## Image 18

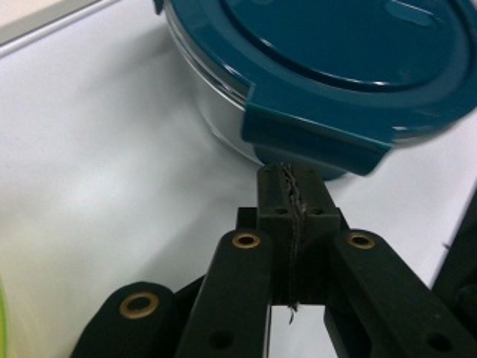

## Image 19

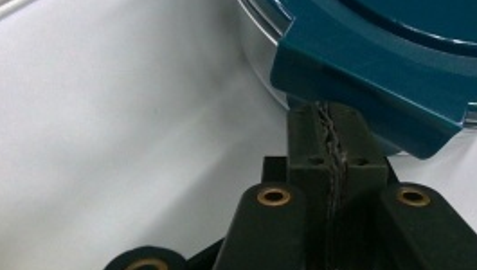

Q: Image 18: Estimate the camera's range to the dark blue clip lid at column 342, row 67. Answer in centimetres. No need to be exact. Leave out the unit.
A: 11
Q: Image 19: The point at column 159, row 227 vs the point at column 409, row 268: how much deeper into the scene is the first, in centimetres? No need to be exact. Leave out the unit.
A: 8
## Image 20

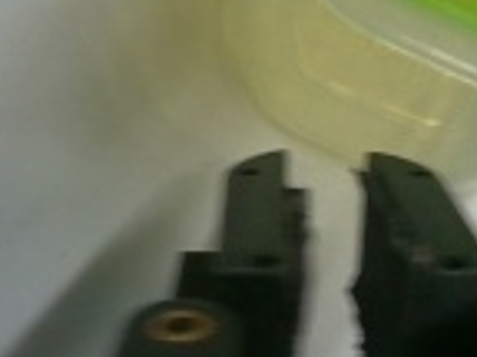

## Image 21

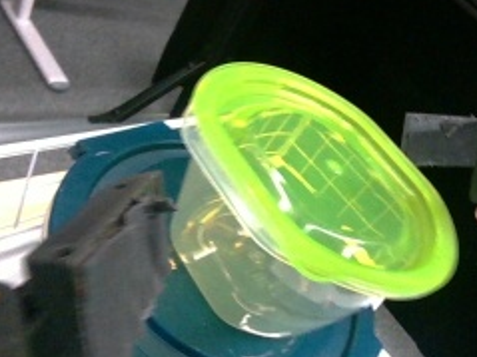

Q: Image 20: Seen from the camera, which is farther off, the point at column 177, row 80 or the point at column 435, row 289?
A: point at column 177, row 80
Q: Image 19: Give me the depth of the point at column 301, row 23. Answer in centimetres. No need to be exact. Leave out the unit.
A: 10
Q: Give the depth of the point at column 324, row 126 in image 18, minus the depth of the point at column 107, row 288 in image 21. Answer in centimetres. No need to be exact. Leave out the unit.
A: 3
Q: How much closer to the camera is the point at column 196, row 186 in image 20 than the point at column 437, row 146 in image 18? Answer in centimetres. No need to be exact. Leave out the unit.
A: 6
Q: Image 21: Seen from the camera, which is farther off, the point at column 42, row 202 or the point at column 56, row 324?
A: point at column 42, row 202
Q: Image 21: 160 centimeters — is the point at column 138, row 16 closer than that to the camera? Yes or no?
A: no
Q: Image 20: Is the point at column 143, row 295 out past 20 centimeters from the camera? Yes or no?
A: no
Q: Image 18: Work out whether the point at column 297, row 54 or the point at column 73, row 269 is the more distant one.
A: point at column 73, row 269
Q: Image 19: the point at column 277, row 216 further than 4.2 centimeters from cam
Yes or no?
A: yes
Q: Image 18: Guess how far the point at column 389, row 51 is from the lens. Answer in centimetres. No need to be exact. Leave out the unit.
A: 12
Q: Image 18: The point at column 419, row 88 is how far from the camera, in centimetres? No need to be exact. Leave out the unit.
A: 12
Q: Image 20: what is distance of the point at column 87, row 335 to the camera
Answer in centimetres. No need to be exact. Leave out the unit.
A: 12
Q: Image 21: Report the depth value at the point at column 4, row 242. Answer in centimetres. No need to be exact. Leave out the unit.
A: 22
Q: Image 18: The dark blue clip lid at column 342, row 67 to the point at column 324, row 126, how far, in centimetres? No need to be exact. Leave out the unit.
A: 3
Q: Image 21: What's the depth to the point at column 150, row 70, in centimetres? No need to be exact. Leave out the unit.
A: 188
